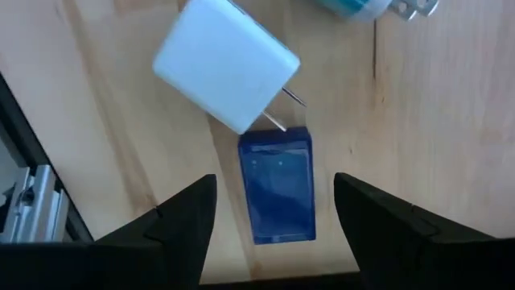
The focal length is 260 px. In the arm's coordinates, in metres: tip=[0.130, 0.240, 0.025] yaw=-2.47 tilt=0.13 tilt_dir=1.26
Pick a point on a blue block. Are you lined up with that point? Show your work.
Blue block: at (277, 194)
Going straight down, the gripper lands at: (282, 163)
Error right in the image ≈ -0.002 m
Error up in the image ≈ -0.018 m
Image right, in the arm's axes = (cos(yaw), sin(yaw)) = (cos(-2.47), sin(-2.47)) = (-0.783, -0.622)
Image up, in the arm's axes = (-sin(yaw), cos(yaw)) = (0.622, -0.783)
Move = error right * image right + error up * image up = -0.002 * (-0.783, -0.622) + (-0.018) * (0.622, -0.783) = (-0.010, 0.015) m
Goal = tip + move = (0.130, 0.240) + (-0.010, 0.015) = (0.120, 0.255) m
Length of the move = sqrt((-0.010)^2 + 0.015^2) = 0.018 m
Lined up (within 0.02 m)? 0.018 < 0.02, so yes
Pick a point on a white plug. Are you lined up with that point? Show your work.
White plug: at (225, 65)
Going straight down, the gripper lands at: (282, 163)
Error right in the image ≈ -0.022 m
Error up in the image ≈ 0.047 m
Image right, in the arm's axes = (cos(yaw), sin(yaw)) = (cos(-2.47), sin(-2.47)) = (-0.783, -0.622)
Image up, in the arm's axes = (-sin(yaw), cos(yaw)) = (0.622, -0.783)
Move = error right * image right + error up * image up = -0.022 * (-0.783, -0.622) + 0.047 * (0.622, -0.783) = (0.046, -0.023) m
Goal = tip + move = (0.130, 0.240) + (0.046, -0.023) = (0.176, 0.217) m
Length of the move = sqrt(0.046^2 + (-0.023)^2) = 0.051 m
Lined up (within 0.02 m)? 0.051 >= 0.02, so no
